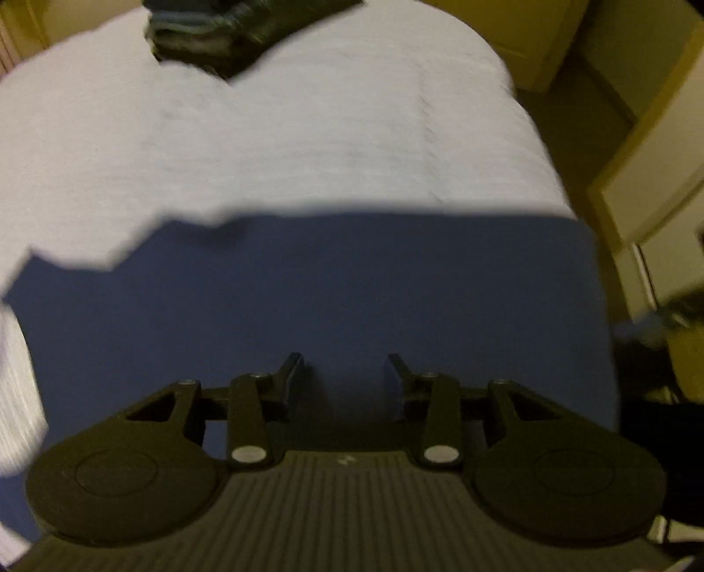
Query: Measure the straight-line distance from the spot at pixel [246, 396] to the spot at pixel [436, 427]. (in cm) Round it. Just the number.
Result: 5
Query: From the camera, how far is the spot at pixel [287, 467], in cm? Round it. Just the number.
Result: 6
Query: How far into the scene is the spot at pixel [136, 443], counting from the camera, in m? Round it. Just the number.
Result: 0.06
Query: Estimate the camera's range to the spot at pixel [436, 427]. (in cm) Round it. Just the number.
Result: 8
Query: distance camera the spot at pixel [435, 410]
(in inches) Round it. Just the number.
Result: 3
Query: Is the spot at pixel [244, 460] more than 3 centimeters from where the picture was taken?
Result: yes
